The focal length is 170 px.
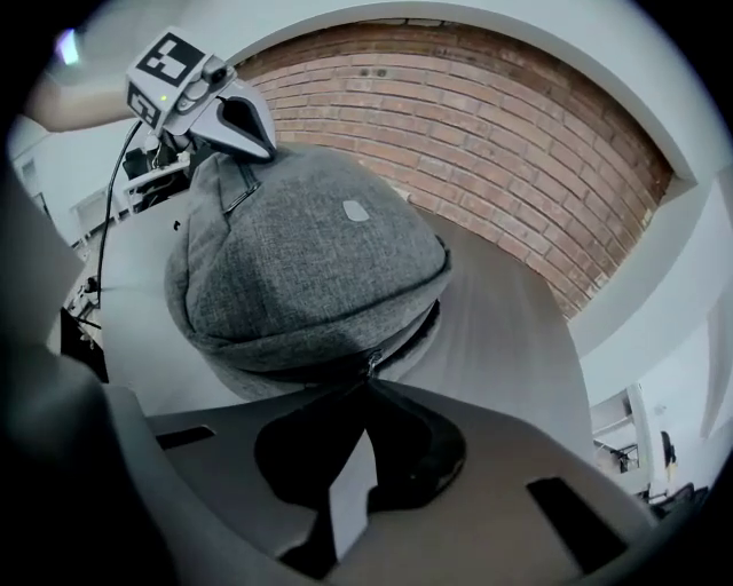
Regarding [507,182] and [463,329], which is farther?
[507,182]

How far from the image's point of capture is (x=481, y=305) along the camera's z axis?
10.93 inches

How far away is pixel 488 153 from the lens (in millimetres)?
375

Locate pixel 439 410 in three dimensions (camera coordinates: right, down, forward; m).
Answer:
(0.030, 0.049, 0.062)

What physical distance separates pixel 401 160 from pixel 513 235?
462mm

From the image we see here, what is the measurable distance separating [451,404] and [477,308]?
0.254 meters

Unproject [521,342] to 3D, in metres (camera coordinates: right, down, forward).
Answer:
(0.260, 0.083, 0.231)

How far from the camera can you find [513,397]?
162mm

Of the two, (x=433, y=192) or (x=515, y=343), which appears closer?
(x=515, y=343)

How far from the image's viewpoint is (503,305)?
292 millimetres

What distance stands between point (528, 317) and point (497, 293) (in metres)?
0.086

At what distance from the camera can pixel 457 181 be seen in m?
0.470

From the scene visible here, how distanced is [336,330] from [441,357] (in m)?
0.151

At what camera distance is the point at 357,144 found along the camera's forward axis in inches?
21.23

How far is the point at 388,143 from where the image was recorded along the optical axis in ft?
1.621

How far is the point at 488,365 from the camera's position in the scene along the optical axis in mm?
194

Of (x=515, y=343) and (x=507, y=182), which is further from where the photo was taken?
(x=507, y=182)
